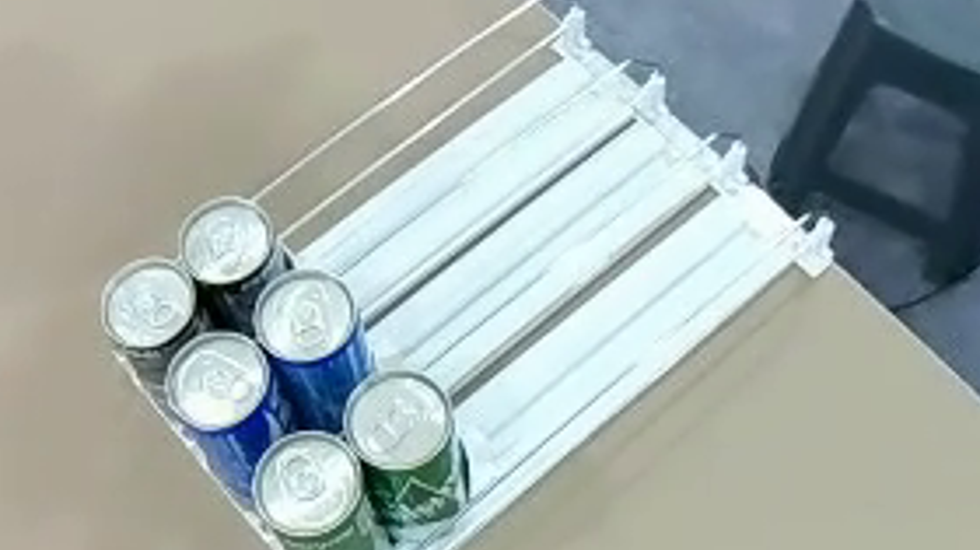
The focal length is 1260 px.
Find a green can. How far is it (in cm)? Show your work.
Location: (400, 425)
Endpoints: (362, 465), (455, 434)
Size in the image = √((455 - 362)² + (465 - 434)²) = 98 px
Real size ≈ 4.6 cm
Distance from the camera = focal length × real size / size in the image = 1260 × 4.6 / 98 = 59.1 cm
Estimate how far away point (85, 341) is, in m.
0.760
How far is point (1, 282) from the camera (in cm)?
77.5
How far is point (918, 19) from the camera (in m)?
1.467
